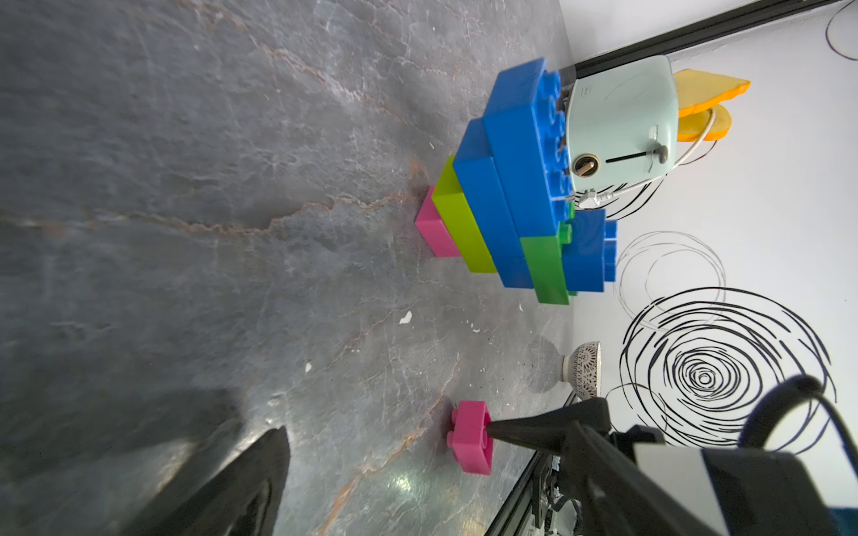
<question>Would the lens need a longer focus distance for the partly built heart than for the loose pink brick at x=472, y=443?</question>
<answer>no</answer>
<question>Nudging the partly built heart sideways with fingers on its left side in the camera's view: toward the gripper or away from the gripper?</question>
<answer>away from the gripper</answer>
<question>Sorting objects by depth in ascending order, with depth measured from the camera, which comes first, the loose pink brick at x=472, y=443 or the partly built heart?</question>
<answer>the partly built heart</answer>
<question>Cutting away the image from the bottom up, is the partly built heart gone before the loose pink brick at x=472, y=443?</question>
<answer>no</answer>
